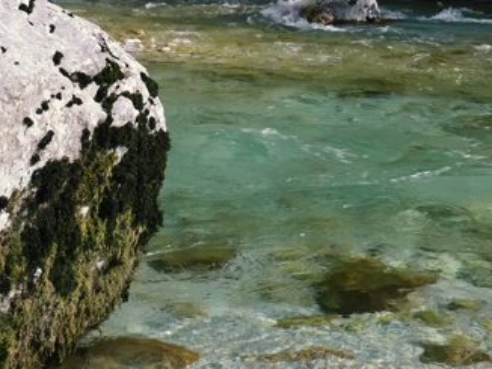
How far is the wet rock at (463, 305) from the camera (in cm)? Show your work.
Opposite edges: (448, 304), (479, 305)
Physical size ≈ 14.5 cm
Apparent size = √((479 − 448)² + (305 − 304)²) = 31 px
Focal length ≈ 850 px
Distance = focal length × physical size ÷ apparent size = 850 × 14.5 ÷ 31 = 397.6 cm
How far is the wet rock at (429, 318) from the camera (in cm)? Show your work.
Opposite edges: (413, 312), (450, 324)
Physical size ≈ 17.3 cm
Apparent size = √((450 − 413)² + (324 − 312)²) = 39 px
Distance = focal length × physical size ÷ apparent size = 850 × 17.3 ÷ 39 = 377.1 cm
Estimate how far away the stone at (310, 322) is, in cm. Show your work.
Opposite edges: (276, 322), (337, 318)
Physical size ≈ 26.9 cm
Apparent size = √((337 − 276)² + (322 − 318)²) = 61 px
Distance = focal length × physical size ÷ apparent size = 850 × 26.9 ÷ 61 = 374.8 cm
